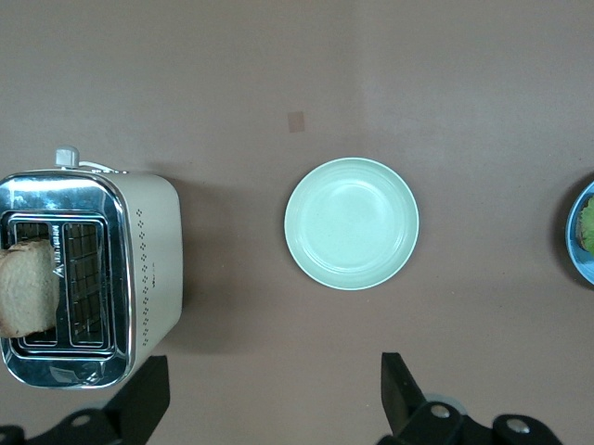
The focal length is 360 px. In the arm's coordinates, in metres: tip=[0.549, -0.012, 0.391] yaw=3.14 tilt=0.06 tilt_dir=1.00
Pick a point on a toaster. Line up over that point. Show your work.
Toaster: pixel (109, 222)
Going straight down, the gripper lands at: (301, 231)
Offset right in the image ≈ -0.198 m
Offset up in the image ≈ 0.041 m
Image right, in the arm's axes = (cos(yaw), sin(yaw)) = (cos(3.14), sin(3.14)) = (-1.000, 0.002)
Image up, in the arm's axes = (-sin(yaw), cos(yaw)) = (-0.002, -1.000)
Move = offset right · image right + offset up · image up = -0.198 · (-1.000, 0.002) + 0.041 · (-0.002, -1.000) = (0.198, -0.041) m
Goal = tip + move = (0.549, -0.012) + (0.198, -0.041) = (0.747, -0.053) m
Length of the move = √(0.198² + (-0.041)²) = 0.202 m
Lined up before moving (within 0.02 m)? 0.202 ≥ 0.02, so no
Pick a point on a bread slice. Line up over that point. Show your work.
Bread slice: pixel (30, 291)
Going straight down, the gripper lands at: (301, 231)
Offset right in the image ≈ -0.285 m
Offset up in the image ≈ -0.031 m
Image right, in the arm's axes = (cos(yaw), sin(yaw)) = (cos(3.14), sin(3.14)) = (-1.000, 0.002)
Image up, in the arm's axes = (-sin(yaw), cos(yaw)) = (-0.002, -1.000)
Move = offset right · image right + offset up · image up = -0.285 · (-1.000, 0.002) + (-0.031) · (-0.002, -1.000) = (0.285, 0.030) m
Goal = tip + move = (0.549, -0.012) + (0.285, 0.030) = (0.834, 0.018) m
Length of the move = √(0.285² + 0.030²) = 0.287 m
Lined up before moving (within 0.02 m)? 0.287 ≥ 0.02, so no
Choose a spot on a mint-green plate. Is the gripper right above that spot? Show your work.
Mint-green plate: pixel (351, 217)
Going straight down, the gripper lands at: (301, 231)
Offset right in the image ≈ 0.076 m
Offset up in the image ≈ 0.019 m
Image right, in the arm's axes = (cos(yaw), sin(yaw)) = (cos(3.14), sin(3.14)) = (-1.000, 0.002)
Image up, in the arm's axes = (-sin(yaw), cos(yaw)) = (-0.002, -1.000)
Move = offset right · image right + offset up · image up = 0.076 · (-1.000, 0.002) + 0.019 · (-0.002, -1.000) = (-0.076, -0.019) m
Goal = tip + move = (0.549, -0.012) + (-0.076, -0.019) = (0.473, -0.031) m
Length of the move = √((-0.076)² + (-0.019)²) = 0.078 m
Lined up (within 0.02 m)? 0.078 ≥ 0.02, so no
